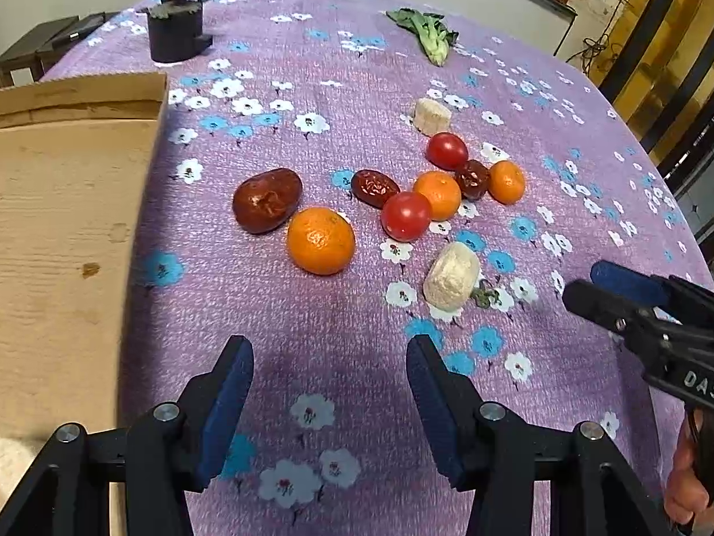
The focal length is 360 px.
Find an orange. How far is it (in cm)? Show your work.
Position in the image: (319, 238)
Edges: (286, 241), (354, 241)
Span in the image = 354 - 286 = 68 px
True span ≈ 3.4 cm
Distance from the camera = focal length * true span / span in the image = 360 * 3.4 / 68 = 18.0 cm
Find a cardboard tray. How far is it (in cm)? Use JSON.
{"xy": [45, 350], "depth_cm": 12.9}
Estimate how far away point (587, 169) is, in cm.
33.3
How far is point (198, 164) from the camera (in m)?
0.22
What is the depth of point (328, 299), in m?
0.18
